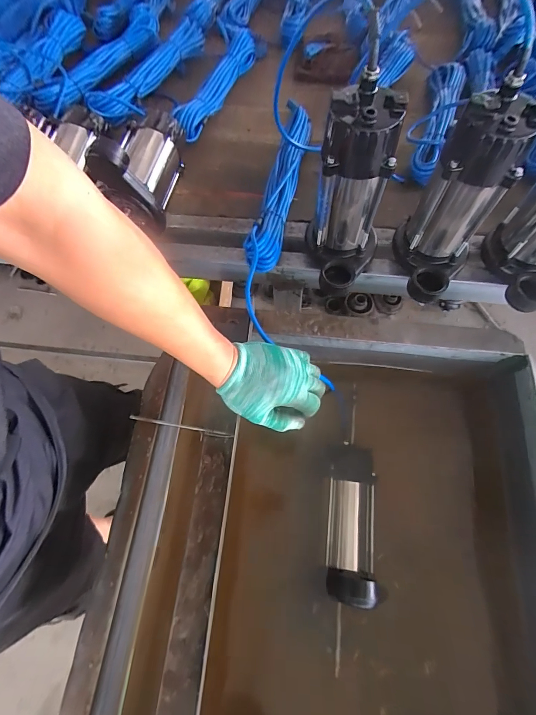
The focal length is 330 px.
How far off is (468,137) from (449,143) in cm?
2.0

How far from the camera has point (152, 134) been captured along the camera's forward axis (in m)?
0.62

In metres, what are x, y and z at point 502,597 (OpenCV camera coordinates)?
(0.338, 0.346, 0.461)

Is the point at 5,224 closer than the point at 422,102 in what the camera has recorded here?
Yes

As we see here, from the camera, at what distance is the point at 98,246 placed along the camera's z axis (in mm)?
251

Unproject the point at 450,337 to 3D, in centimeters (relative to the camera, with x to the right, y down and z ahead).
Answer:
(28.9, -3.2, 51.3)

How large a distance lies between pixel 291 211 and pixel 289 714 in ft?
2.75

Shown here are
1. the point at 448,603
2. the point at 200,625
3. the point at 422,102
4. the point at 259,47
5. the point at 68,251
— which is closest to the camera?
the point at 68,251

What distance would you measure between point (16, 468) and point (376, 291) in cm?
57.9

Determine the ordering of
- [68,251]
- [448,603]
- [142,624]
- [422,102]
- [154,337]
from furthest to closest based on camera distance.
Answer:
[422,102]
[142,624]
[448,603]
[154,337]
[68,251]

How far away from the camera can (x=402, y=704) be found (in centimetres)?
46.7

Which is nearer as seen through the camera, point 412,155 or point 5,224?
point 5,224

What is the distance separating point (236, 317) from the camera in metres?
0.54

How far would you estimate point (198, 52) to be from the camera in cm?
83.9

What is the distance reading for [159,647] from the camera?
22.00 inches

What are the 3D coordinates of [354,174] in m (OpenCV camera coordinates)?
(0.108, -0.231, 0.414)

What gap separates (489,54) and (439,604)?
109.2 cm

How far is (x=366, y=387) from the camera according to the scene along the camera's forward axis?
2.136 feet

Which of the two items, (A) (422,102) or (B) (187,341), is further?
(A) (422,102)

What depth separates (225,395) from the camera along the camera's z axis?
0.42 metres

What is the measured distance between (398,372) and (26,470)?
1.878 ft

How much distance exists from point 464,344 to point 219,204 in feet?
1.67

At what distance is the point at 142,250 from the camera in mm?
280
